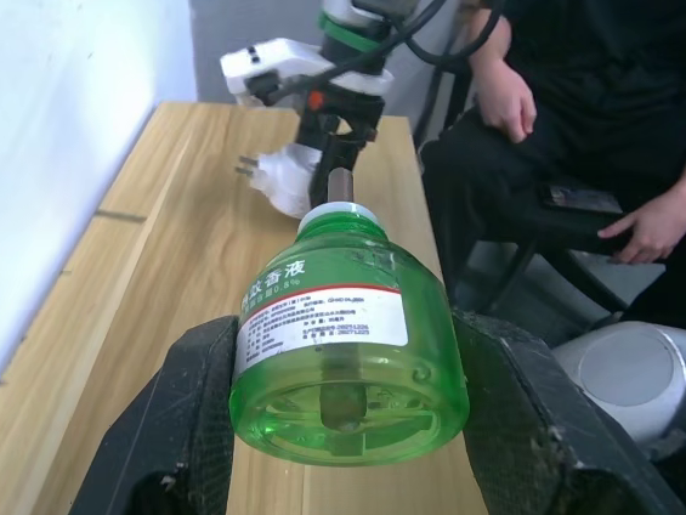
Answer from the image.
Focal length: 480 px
further back: the bottle at 341,352 or the heater at 287,181	The heater.
length of the bottle at 341,352	58 mm.
the bottle at 341,352 width estimate	37 mm.
3D dist the seated person at 597,122 to the heater at 287,181	777 mm.
